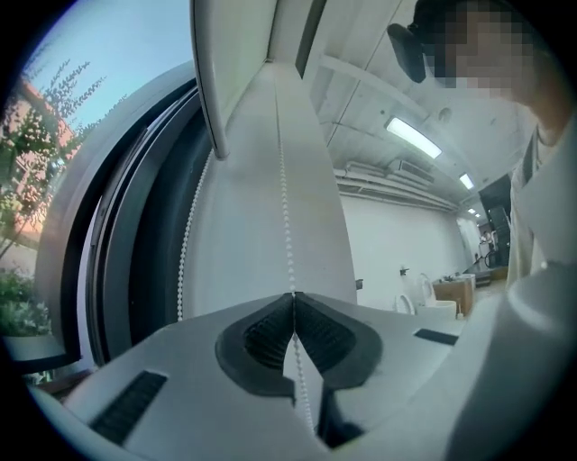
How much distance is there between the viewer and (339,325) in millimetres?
61

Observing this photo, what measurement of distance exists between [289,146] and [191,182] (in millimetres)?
181

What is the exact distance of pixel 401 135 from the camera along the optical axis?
111.3cm

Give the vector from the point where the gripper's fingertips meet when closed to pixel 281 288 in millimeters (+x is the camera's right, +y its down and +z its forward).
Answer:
(-18, 17, 42)

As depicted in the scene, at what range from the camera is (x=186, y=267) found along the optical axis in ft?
0.458

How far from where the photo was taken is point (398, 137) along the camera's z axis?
1.384 meters

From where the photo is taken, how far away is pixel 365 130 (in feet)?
4.498

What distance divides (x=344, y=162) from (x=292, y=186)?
6.960 feet

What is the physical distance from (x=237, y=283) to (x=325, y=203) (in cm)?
16.4

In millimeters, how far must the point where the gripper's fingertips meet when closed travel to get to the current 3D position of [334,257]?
84

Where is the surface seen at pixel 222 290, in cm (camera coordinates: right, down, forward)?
(-7.9, 7.2, 14.0)

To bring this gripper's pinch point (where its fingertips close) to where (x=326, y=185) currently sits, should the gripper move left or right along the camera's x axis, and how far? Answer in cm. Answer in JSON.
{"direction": "right", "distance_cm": 5.2}

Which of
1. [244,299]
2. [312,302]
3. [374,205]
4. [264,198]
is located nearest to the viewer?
[312,302]

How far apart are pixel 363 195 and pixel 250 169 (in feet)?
8.132

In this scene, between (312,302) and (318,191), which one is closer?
(312,302)

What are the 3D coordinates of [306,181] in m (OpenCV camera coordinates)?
(0.025, -0.076, 0.210)

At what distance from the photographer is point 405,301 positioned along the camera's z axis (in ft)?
4.898

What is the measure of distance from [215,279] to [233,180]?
0.142 metres

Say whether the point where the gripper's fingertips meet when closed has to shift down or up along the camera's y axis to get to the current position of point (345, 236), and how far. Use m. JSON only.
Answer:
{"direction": "up", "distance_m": 0.042}

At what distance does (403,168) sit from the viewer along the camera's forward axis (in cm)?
179.1

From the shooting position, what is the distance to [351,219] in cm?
206.1

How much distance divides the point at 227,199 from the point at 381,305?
234.1cm

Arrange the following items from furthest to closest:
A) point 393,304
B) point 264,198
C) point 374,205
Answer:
point 374,205
point 393,304
point 264,198

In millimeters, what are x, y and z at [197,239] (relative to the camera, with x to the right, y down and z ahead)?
(-118, 14, 154)

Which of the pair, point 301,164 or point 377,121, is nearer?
point 301,164

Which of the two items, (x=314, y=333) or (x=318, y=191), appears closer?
(x=314, y=333)

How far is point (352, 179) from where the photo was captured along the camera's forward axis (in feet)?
6.081
